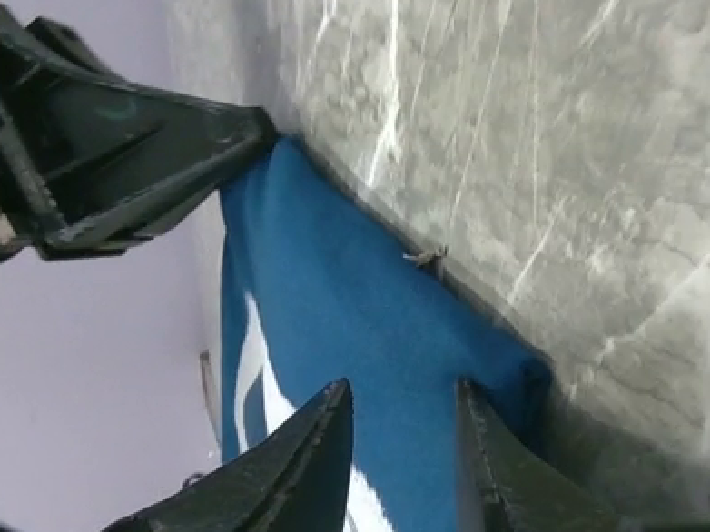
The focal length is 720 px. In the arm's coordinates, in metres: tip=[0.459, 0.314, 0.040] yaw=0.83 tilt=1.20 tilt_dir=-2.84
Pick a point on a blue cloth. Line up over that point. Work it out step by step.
Blue cloth: at (325, 302)
Going straight down, the gripper lands at: (494, 377)
Gap right in the picture ≈ -0.062 m
Gap up in the picture ≈ -0.001 m
Picture right, in the arm's axes = (cos(yaw), sin(yaw)) = (cos(0.83), sin(0.83)) = (0.675, 0.738)
Picture up, in the arm's axes = (-sin(yaw), cos(yaw)) = (-0.738, 0.675)
Move = gap right * picture right + gap up * picture up = -0.062 * (0.675, 0.738) + (-0.001) * (-0.738, 0.675) = (-0.041, -0.046) m
New position = tip + move = (0.459, 0.314) + (-0.041, -0.046) = (0.418, 0.268) m
Distance to move = sqrt((-0.041)^2 + (-0.046)^2) = 0.062 m
Lined up before the move (within 0.02 m)? 0.062 >= 0.02, so no
